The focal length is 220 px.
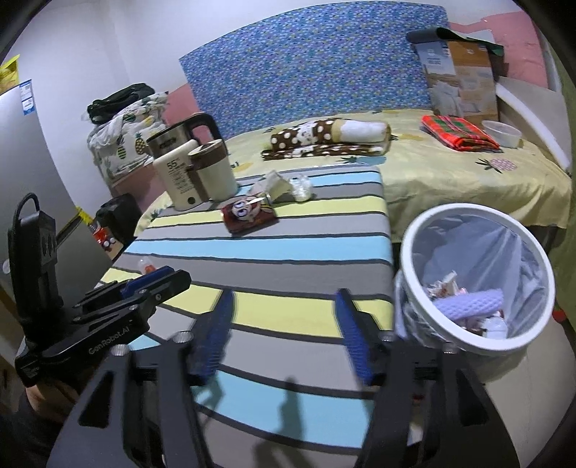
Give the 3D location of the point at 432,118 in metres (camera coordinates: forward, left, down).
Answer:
(0.714, -0.682, -0.545)

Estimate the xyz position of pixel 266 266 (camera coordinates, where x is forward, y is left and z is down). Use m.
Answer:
(0.296, 0.020, 0.035)

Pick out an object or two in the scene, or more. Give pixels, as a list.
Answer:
- lined white bin (475,280)

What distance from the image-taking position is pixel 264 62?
1112 millimetres

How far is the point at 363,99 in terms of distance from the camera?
3.750 feet

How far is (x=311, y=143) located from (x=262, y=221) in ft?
1.830

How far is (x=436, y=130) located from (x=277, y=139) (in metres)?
0.669

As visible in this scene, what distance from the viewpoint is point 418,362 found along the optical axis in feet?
0.193

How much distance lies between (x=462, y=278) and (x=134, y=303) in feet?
1.433

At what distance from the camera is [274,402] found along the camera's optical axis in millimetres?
155

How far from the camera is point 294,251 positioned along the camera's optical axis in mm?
303

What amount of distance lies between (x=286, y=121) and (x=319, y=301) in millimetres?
1440

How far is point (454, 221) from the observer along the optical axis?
271 millimetres

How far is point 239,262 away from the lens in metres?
0.317

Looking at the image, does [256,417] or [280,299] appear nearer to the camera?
[256,417]

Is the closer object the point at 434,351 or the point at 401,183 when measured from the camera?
the point at 434,351

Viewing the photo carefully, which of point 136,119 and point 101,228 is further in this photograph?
point 101,228

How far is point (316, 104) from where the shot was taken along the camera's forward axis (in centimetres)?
124.7
